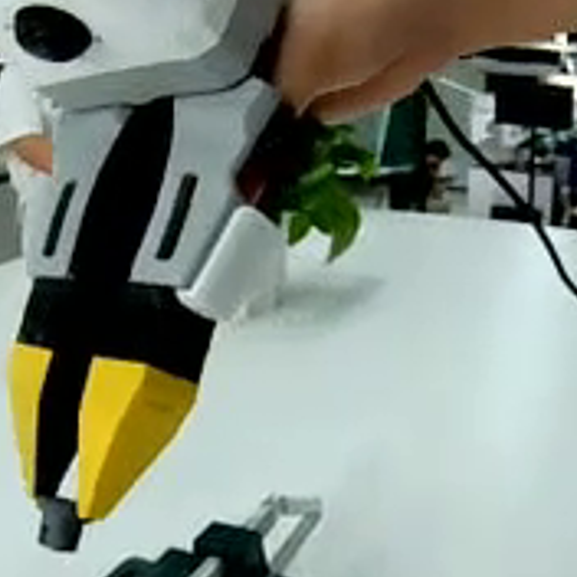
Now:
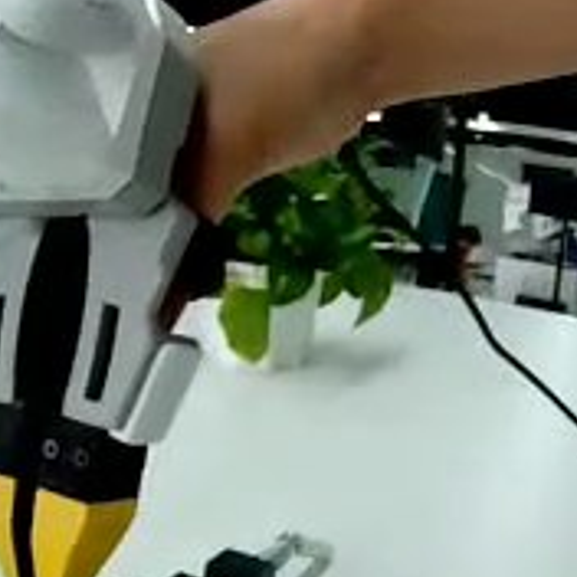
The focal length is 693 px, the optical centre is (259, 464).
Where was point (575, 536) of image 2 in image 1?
[564, 463]
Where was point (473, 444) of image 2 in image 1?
[456, 373]
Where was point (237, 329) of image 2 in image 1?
hidden
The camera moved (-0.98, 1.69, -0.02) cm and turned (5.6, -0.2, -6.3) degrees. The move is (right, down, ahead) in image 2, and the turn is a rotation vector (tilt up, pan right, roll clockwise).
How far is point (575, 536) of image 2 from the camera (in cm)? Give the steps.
In image 1: (564, 463)
Lens distortion: too large to triangulate
Estimated depth ≈ 46.8 cm
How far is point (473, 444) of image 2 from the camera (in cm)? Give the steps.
In image 1: (456, 373)
Lens distortion: too large to triangulate
Estimated depth ≈ 65.0 cm
